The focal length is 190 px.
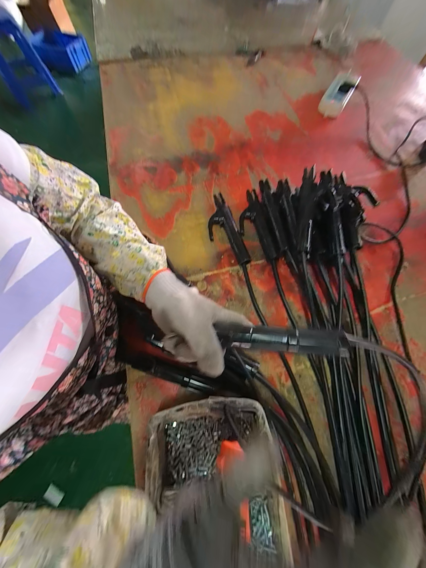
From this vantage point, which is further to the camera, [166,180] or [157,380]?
[166,180]

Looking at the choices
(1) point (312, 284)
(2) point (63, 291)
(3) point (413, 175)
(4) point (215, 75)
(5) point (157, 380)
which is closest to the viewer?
(2) point (63, 291)

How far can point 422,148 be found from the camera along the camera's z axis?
1.910 ft

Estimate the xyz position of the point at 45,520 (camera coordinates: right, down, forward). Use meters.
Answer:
(-0.168, 0.237, 0.189)

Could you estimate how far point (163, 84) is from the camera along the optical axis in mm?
654

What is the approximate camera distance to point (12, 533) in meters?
0.175

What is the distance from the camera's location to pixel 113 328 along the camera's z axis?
0.332 m

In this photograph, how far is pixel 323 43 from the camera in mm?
823

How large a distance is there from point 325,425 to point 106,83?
1.119m

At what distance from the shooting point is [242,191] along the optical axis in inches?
19.19

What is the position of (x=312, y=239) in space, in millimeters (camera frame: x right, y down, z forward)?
(210, -94, 398)

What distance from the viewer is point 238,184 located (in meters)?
0.497

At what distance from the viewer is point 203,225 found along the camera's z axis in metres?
0.459

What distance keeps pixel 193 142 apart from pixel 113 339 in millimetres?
589

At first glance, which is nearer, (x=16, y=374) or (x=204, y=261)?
(x=16, y=374)

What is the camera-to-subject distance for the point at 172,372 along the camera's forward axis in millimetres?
328

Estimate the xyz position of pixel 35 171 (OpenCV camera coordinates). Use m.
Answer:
(-0.202, -0.129, 0.216)

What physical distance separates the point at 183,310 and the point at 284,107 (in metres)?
0.874

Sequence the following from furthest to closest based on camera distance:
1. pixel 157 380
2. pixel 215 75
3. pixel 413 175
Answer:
pixel 215 75
pixel 413 175
pixel 157 380

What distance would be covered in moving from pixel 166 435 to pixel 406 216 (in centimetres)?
73.6

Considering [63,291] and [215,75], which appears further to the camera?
[215,75]

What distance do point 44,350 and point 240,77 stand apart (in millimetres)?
1023

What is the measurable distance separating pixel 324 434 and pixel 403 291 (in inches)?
13.66
